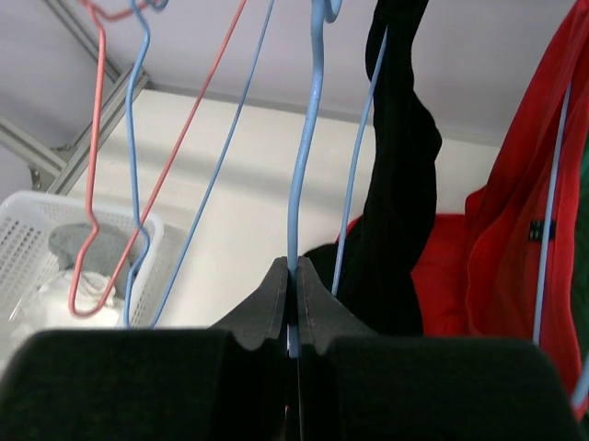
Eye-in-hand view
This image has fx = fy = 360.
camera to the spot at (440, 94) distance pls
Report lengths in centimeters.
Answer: I'd say 58.6 centimeters.
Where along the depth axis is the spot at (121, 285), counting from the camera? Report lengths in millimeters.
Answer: Looks like 566 millimeters.
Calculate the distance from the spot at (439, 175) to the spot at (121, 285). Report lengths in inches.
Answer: Close to 21.6 inches.
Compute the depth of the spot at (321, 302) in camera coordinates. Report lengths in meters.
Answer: Roughly 0.097 meters.
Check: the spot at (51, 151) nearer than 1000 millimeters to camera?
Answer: Yes
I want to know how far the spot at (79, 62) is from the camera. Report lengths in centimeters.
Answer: Roughly 81.1 centimeters.
